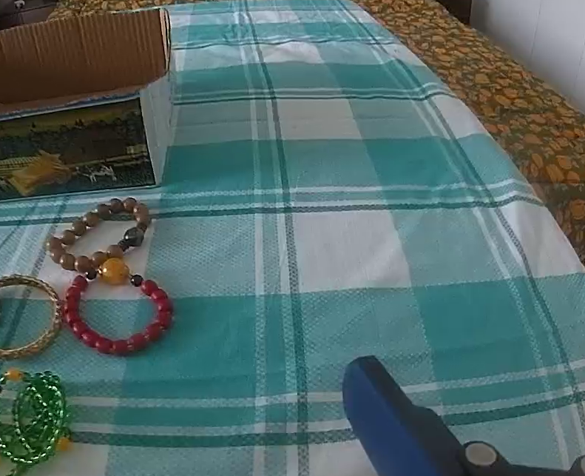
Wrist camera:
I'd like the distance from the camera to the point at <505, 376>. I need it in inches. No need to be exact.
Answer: 10in
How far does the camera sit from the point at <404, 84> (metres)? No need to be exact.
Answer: 0.51m
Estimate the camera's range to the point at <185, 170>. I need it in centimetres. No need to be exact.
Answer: 37cm
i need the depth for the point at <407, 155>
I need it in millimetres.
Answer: 401mm
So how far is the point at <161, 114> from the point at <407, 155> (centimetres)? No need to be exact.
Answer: 22cm
